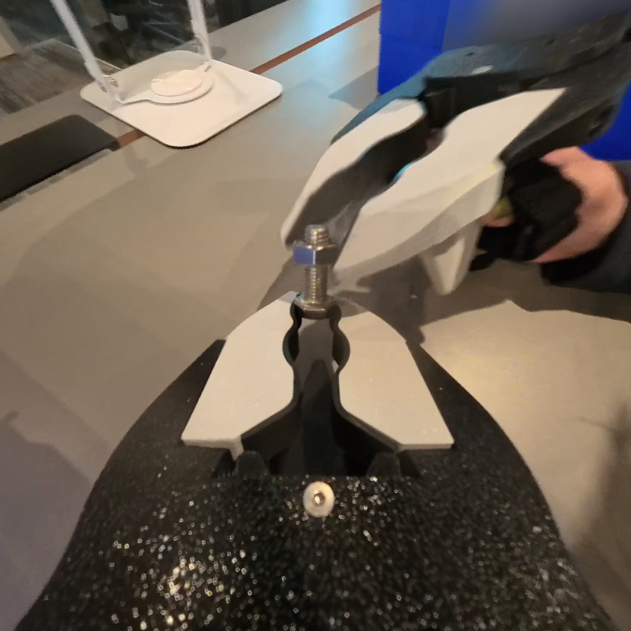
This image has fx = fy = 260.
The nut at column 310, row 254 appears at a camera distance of 10 centimetres.
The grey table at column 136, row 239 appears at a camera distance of 22 centimetres.
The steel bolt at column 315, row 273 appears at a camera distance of 10 centimetres.
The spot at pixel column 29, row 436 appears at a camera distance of 15 centimetres.
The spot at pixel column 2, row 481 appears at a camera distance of 14 centimetres.
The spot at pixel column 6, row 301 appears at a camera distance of 19 centimetres.
